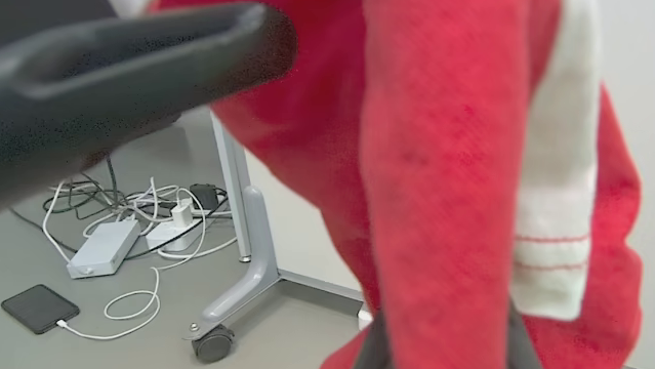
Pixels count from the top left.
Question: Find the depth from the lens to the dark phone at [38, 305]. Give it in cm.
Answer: about 113.4cm

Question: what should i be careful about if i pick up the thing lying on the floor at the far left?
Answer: don't yank the attached white cable

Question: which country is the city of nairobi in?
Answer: kenya

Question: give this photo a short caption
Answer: red fabric in front of a tangle of cables

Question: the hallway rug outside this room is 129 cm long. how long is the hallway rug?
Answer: 129 cm

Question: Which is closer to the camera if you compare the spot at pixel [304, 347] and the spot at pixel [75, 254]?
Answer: the spot at pixel [304, 347]

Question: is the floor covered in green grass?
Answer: no, it's a plain grey floor.

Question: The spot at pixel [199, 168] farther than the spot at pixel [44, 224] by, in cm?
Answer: about 38.1cm

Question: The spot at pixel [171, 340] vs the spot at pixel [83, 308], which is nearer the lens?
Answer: the spot at pixel [171, 340]

